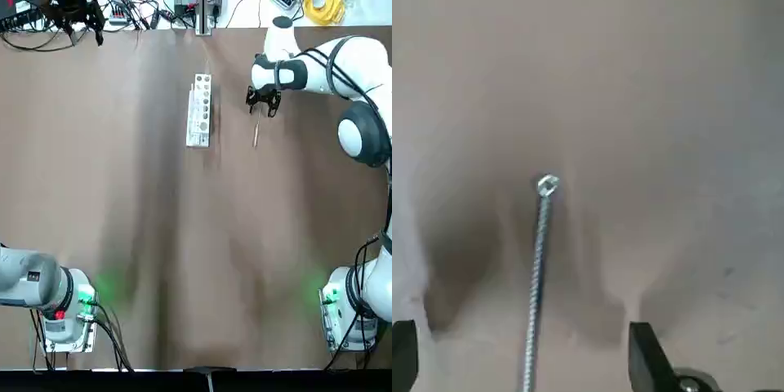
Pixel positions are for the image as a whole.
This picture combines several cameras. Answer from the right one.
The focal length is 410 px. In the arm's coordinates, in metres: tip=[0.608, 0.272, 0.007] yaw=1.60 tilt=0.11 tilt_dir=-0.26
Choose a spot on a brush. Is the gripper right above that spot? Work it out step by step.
Brush: at (538, 250)
Going straight down, the gripper lands at: (525, 330)
Error right in the picture ≈ 0.006 m
Error up in the picture ≈ 0.033 m
Picture right, in the arm's axes = (cos(yaw), sin(yaw)) = (cos(1.60), sin(1.60)) = (-0.029, 1.000)
Picture up, in the arm's axes = (-sin(yaw), cos(yaw)) = (-1.000, -0.029)
Move = error right × picture right + error up × picture up = 0.006 × (-0.029, 1.000) + 0.033 × (-1.000, -0.029) = (-0.033, 0.005) m
New position = tip + move = (0.608, 0.272) + (-0.033, 0.005) = (0.575, 0.277) m
Length of the move = √((-0.033)² + 0.005²) = 0.033 m
Lined up (within 0.02 m)? 0.033 ≥ 0.02, so no
